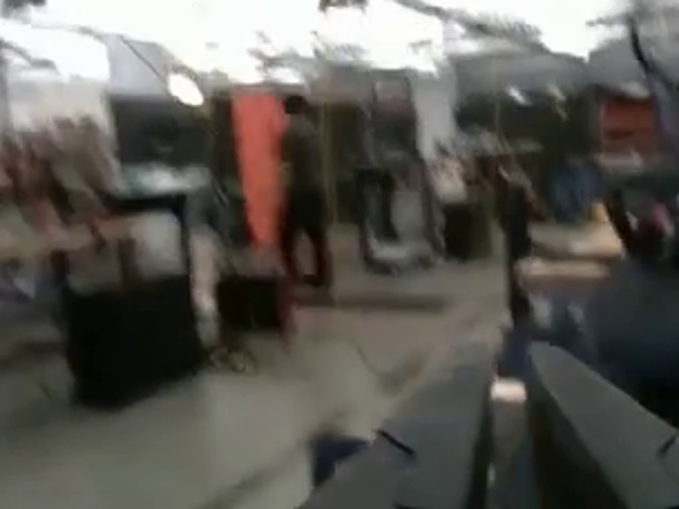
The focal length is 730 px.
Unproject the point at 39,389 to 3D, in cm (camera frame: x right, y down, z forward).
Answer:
(-157.4, 72.0, 411.6)

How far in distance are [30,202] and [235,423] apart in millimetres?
1569

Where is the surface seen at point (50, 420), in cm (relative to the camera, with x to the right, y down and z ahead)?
(-134.2, 78.6, 363.9)

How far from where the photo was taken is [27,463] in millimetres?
3158

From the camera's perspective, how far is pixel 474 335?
14.082ft

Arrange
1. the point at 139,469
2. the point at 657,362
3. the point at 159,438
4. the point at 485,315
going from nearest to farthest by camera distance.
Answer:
the point at 657,362
the point at 139,469
the point at 159,438
the point at 485,315

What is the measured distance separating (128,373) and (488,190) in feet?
9.542

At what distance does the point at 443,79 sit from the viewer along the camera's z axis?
527.9 centimetres

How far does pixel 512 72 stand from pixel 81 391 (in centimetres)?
349.9

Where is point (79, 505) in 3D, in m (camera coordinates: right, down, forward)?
(-0.913, 0.898, 2.737)

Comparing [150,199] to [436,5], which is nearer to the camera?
[150,199]

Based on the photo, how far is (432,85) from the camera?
17.398 feet

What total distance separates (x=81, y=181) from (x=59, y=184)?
0.109 m

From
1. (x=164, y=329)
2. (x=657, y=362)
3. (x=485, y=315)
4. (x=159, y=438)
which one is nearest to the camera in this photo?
(x=657, y=362)

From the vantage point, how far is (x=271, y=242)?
5162 millimetres

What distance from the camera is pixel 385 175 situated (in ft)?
18.092

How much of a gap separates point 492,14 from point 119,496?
12.950ft

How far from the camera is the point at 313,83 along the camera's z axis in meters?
5.346

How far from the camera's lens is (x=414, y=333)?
447.7 cm

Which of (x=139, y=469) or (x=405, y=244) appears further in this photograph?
(x=405, y=244)

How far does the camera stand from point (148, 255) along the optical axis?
4.198 metres

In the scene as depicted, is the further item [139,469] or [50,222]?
[50,222]

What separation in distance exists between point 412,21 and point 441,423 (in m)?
5.452
